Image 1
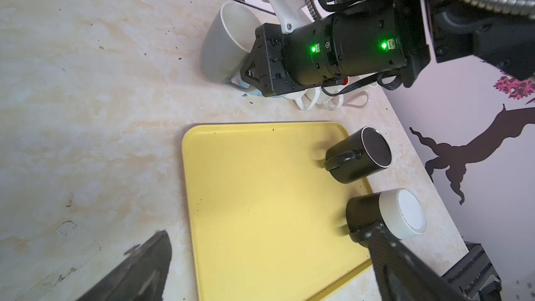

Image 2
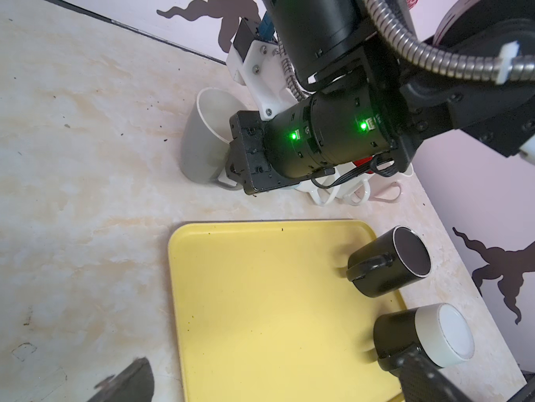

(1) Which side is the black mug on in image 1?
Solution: right
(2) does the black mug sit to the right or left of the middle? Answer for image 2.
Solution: right
